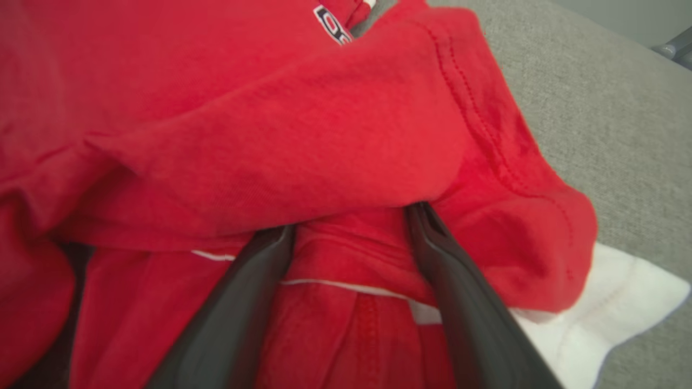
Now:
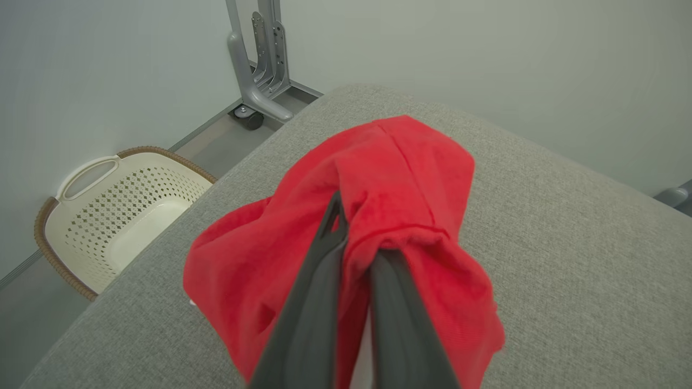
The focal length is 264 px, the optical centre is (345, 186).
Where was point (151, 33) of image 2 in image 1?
out of view
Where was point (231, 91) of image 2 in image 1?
out of view
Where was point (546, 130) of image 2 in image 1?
out of view
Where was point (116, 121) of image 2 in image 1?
out of view
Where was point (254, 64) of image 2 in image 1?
out of view
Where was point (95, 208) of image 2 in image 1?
out of view
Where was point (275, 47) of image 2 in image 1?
out of view
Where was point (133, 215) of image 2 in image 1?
out of view
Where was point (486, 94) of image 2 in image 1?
out of view
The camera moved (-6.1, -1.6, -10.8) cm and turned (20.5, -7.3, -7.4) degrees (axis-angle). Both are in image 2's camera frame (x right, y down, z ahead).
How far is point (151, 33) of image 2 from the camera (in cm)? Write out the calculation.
In image 1: out of view, so can't triangulate
Depth by eye ≈ 41.8 cm
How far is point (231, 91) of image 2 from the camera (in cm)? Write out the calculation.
In image 1: out of view, so can't triangulate
Depth by eye ≈ 61.5 cm
